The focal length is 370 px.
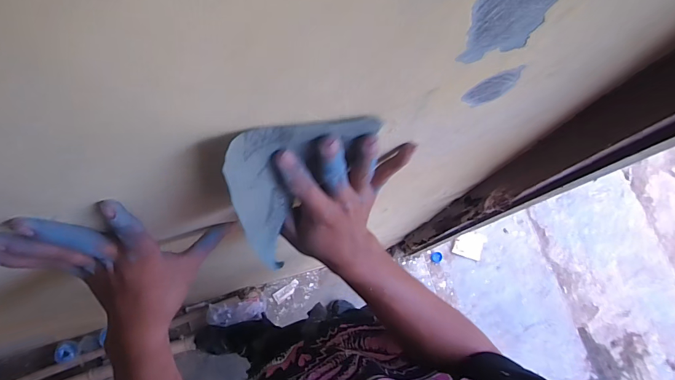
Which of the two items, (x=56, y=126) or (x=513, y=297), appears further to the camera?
(x=513, y=297)

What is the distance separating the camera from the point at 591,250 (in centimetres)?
151.1

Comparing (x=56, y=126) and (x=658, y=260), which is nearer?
(x=56, y=126)

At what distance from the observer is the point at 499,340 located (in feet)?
4.154

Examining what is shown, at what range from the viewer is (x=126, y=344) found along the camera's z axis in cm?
31.0

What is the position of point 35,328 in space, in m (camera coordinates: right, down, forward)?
(-0.987, 0.454, 1.224)

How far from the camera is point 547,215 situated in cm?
148.9

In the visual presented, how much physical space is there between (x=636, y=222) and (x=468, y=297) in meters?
0.810

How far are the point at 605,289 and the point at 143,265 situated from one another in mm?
1760

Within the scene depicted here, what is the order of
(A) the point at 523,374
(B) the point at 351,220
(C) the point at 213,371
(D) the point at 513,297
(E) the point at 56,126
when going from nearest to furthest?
1. (B) the point at 351,220
2. (A) the point at 523,374
3. (E) the point at 56,126
4. (C) the point at 213,371
5. (D) the point at 513,297

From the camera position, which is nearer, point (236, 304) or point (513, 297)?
point (236, 304)

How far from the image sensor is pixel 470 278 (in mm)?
1421

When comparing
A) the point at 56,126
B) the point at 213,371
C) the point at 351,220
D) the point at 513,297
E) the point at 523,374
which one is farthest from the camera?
the point at 513,297

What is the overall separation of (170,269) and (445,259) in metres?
1.267

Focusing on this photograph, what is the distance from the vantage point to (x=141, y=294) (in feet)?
0.991

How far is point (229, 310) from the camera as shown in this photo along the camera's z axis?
125.5 centimetres

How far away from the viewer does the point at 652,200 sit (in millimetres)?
1558

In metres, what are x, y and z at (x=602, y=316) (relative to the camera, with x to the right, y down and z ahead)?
(1.035, 0.496, 1.462)

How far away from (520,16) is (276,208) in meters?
0.187

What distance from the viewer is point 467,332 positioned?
0.397 meters

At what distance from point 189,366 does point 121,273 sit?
1.102 meters

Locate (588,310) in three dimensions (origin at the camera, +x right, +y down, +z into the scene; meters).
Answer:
(0.977, 0.469, 1.458)

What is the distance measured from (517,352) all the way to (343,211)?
1.295 m
